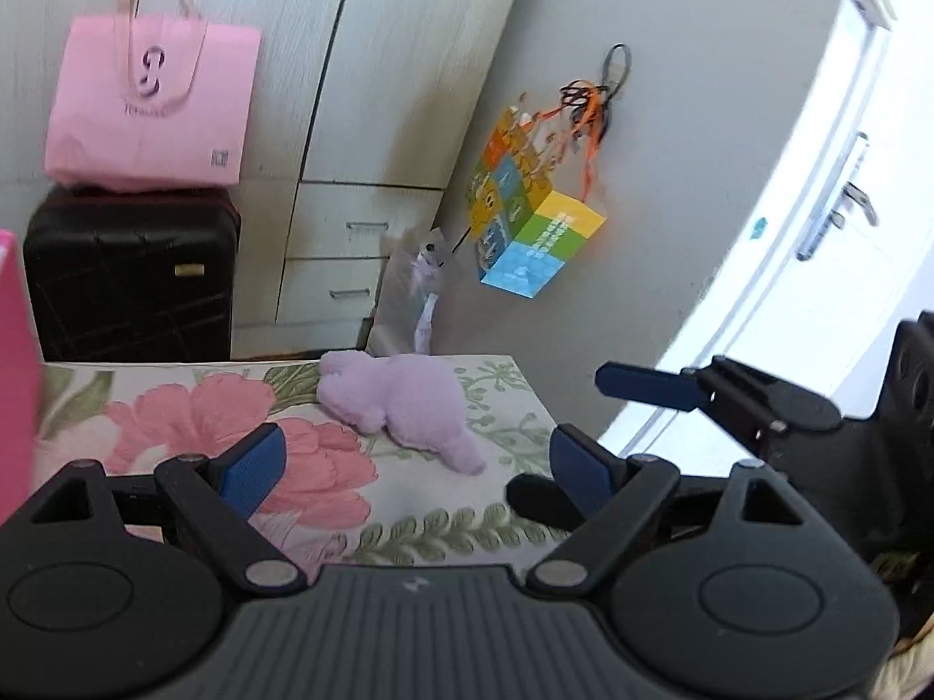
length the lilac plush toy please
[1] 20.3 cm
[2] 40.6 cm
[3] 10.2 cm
3
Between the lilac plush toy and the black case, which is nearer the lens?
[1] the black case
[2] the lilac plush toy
2
